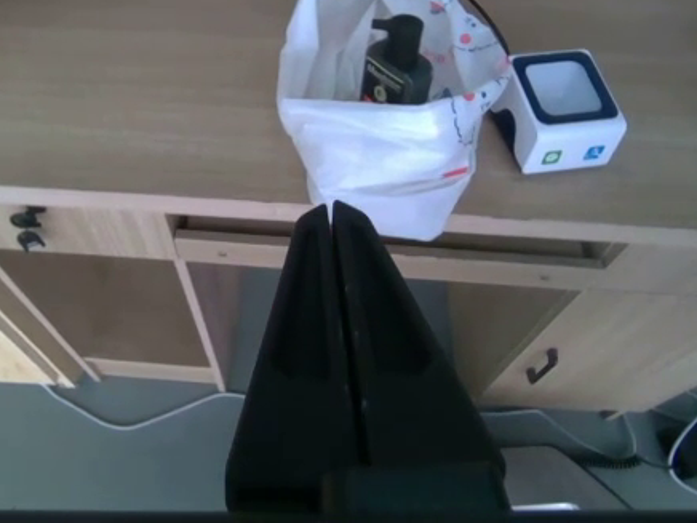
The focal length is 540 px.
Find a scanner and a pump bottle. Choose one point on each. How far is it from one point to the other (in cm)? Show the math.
Scanner: at (561, 107), depth: about 51.5 cm
Pump bottle: at (395, 64), depth: about 48.6 cm
Offset across the image: about 17.1 cm
Depth offset = 51.5 - 48.6 = 2.9 cm
Distance = sqrt(offset across the image^2 + depth offset^2) = sqrt(17.1^2 + 2.9^2) = 17.3 cm
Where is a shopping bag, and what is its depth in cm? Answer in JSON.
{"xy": [382, 123], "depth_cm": 44.2}
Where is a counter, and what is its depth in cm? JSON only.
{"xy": [87, 91], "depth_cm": 61.2}
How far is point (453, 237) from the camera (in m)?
0.615
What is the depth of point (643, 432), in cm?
106.1
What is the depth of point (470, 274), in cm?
62.4
